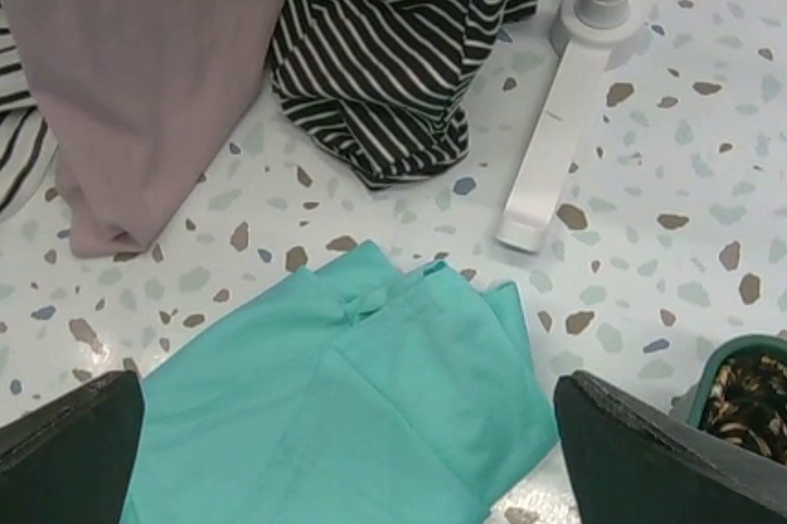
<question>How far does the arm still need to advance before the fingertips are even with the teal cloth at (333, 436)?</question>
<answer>4.6 inches</answer>
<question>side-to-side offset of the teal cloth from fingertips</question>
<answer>left 0.3 inches</answer>
